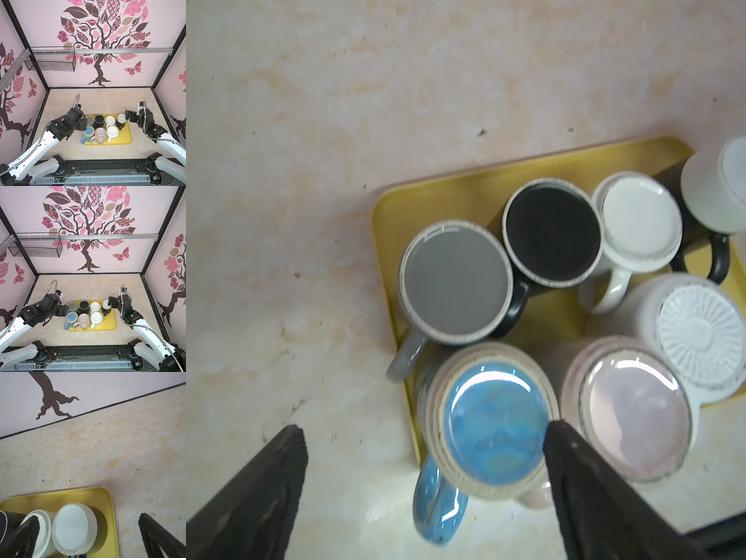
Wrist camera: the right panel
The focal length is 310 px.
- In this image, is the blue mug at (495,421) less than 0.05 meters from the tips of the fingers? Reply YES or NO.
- NO
